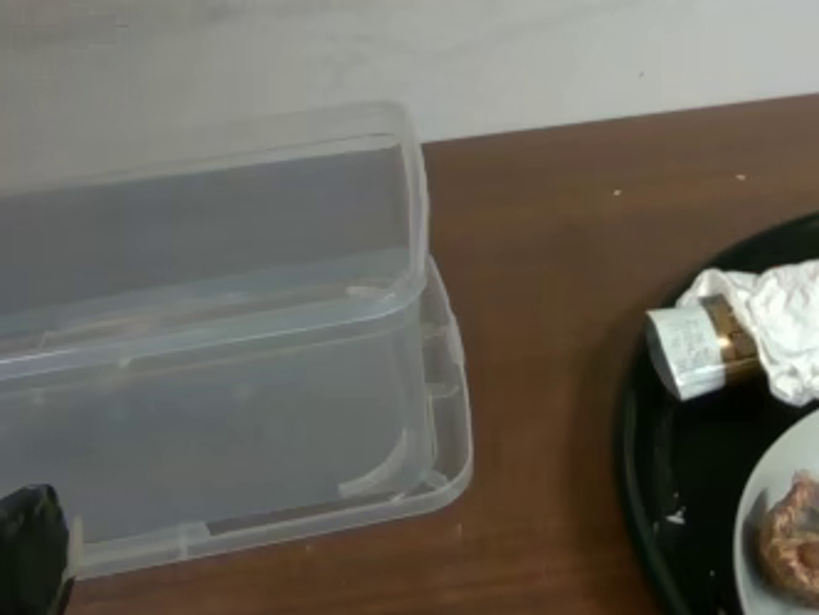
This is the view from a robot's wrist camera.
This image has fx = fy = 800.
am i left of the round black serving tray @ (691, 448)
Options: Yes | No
Yes
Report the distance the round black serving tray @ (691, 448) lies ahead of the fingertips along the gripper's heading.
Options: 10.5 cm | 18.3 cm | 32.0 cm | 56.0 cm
18.3 cm
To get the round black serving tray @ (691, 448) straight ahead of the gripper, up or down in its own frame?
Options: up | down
down
